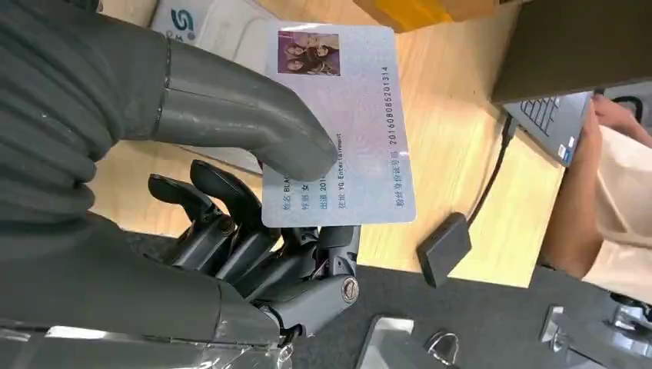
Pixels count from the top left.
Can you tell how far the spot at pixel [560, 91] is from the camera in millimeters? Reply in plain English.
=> Along the camera's viewing axis, the spot at pixel [560, 91] is 386 mm out.
